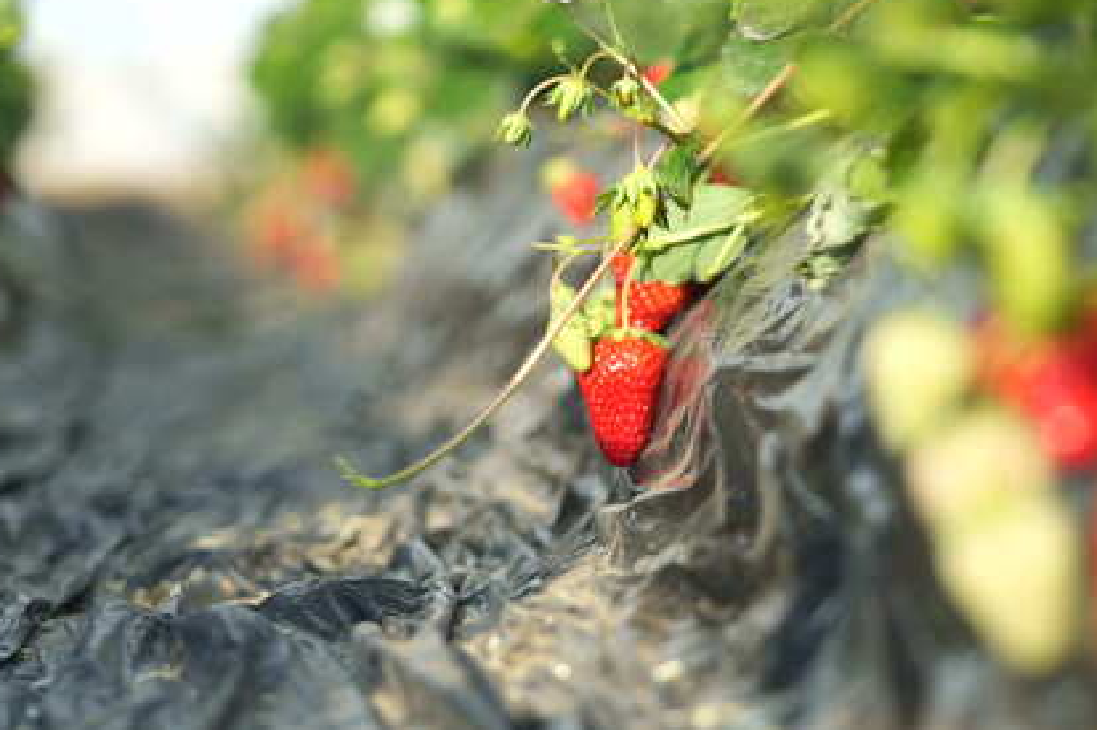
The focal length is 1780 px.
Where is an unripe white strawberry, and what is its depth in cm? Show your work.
Location: (1018, 580)
Endpoints: (1005, 505), (1034, 672)
Apparent span = √((1034 - 1005)² + (672 - 505)²) = 169 px
True span ≈ 3.1 cm
Distance = focal length · true span / apparent span = 1780 · 3.1 / 169 = 32.7 cm
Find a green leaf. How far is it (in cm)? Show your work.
Location: (702, 248)
Endpoints: (660, 277), (742, 189)
Apparent span = √((742 - 660)² + (277 - 189)²) = 120 px
True span ≈ 3.4 cm
Distance = focal length · true span / apparent span = 1780 · 3.4 / 120 = 50.4 cm
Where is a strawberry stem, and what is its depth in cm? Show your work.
Location: (487, 410)
Endpoints: (367, 489), (620, 250)
Apparent span = √((620 - 367)² + (489 - 250)²) = 348 px
True span ≈ 9.6 cm
Distance = focal length · true span / apparent span = 1780 · 9.6 / 348 = 49.1 cm
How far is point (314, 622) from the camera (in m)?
0.477
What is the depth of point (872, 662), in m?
0.365
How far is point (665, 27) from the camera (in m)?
0.560
